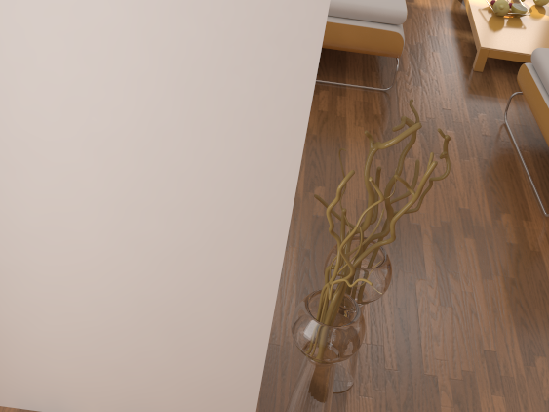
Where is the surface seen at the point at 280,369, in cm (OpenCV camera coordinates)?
(2, 53, 286)

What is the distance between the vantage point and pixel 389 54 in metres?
4.24

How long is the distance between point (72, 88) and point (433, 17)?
3.61m

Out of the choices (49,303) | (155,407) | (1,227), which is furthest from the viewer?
(155,407)

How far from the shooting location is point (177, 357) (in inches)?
95.7

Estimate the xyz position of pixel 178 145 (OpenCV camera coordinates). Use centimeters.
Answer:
(-22, -14, 199)

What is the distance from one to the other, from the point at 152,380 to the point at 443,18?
3.38 m

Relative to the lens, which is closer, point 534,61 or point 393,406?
point 393,406

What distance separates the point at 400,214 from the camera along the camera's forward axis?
2.16 m

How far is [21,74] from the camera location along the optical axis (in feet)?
6.23

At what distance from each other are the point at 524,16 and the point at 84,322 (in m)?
3.53

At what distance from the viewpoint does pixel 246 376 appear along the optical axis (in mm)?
2459

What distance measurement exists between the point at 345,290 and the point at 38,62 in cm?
100

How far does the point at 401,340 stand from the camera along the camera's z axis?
119 inches

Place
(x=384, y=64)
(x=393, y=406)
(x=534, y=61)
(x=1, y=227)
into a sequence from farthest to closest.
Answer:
(x=384, y=64) → (x=534, y=61) → (x=393, y=406) → (x=1, y=227)

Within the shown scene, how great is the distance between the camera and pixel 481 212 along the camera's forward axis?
3665mm

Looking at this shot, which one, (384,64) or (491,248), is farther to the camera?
(384,64)

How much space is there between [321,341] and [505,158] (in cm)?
205

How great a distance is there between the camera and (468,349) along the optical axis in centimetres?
304

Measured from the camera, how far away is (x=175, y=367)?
2458 mm

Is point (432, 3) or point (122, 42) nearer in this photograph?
point (122, 42)

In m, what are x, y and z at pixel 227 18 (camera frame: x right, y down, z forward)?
(-0.10, -0.39, 1.78)

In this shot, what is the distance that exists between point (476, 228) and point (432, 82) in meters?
1.18
